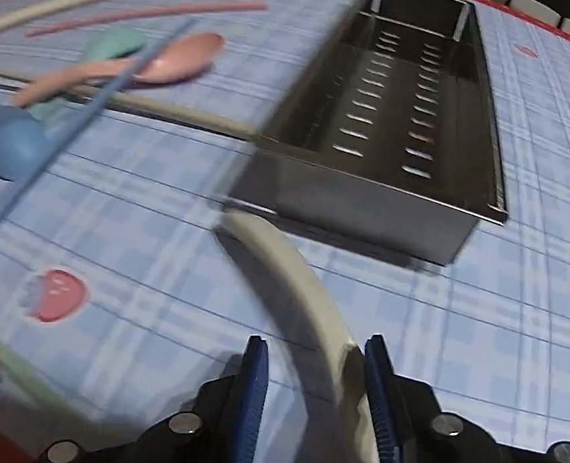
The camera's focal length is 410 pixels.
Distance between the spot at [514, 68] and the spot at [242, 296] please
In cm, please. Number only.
32.9
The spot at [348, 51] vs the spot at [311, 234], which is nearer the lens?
spot at [311, 234]
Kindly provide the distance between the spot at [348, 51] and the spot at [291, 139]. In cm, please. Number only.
12.2
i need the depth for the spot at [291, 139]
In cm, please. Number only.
17.3
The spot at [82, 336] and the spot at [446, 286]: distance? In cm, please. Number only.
14.6
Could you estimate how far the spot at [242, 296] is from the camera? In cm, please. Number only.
15.3
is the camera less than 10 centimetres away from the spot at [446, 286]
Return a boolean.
False
